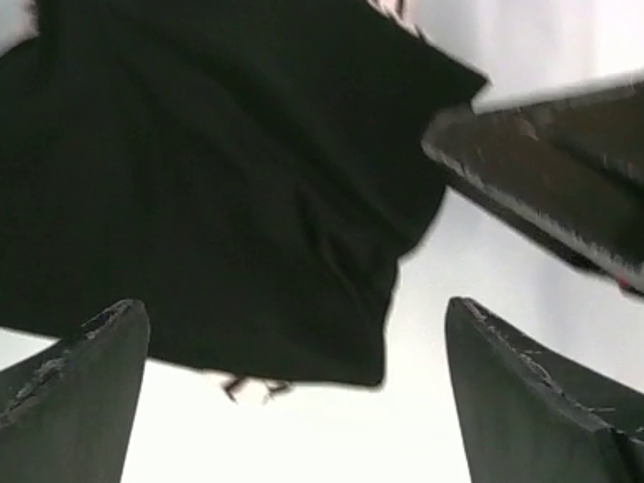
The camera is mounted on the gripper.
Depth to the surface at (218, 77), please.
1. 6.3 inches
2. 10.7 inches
2
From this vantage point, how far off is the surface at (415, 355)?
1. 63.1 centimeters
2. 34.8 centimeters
2
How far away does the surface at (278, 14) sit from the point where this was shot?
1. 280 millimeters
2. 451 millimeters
1
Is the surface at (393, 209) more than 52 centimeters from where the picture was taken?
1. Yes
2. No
2
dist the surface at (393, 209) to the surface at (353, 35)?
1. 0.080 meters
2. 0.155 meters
1
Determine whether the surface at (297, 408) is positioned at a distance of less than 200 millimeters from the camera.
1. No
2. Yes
1
